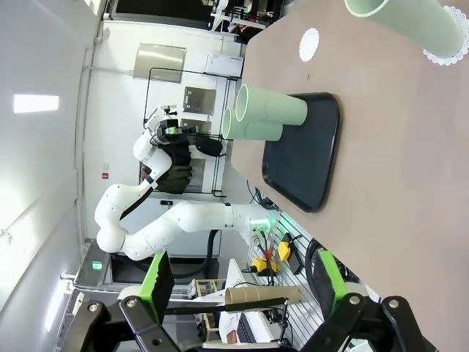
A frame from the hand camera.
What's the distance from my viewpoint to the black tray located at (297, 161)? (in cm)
It's roughly 65.3cm from the lens.
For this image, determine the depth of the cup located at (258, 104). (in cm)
Roughly 56.2cm.
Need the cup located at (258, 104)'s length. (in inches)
I'd guess 6.8in.
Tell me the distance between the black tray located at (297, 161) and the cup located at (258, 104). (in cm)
Around 18.1cm.
